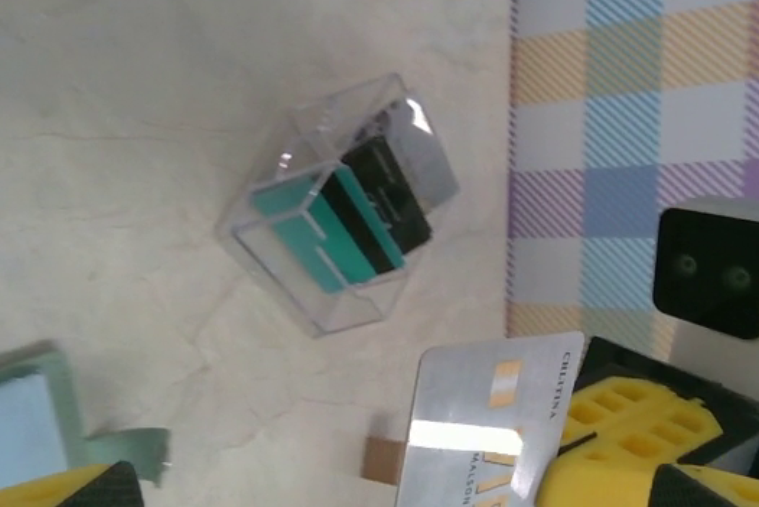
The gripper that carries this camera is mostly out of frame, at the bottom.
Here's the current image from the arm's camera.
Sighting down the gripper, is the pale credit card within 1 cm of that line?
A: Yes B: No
B
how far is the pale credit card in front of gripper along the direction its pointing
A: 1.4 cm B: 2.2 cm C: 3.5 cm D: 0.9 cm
C
